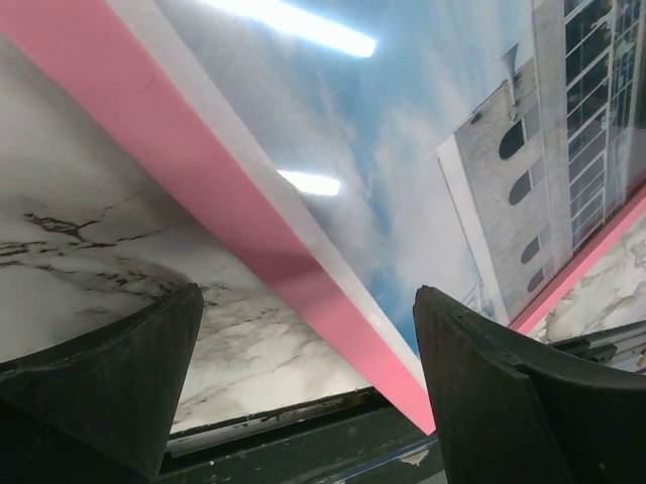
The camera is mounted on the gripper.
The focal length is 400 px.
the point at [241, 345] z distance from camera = 17.8 cm.
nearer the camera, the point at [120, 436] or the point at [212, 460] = The point at [120, 436].
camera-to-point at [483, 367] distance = 8.7 cm.
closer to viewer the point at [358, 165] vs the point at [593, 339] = The point at [358, 165].
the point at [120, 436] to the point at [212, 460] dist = 13.7 cm.
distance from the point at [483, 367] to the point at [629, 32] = 22.4 cm.
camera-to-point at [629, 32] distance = 20.8 cm.
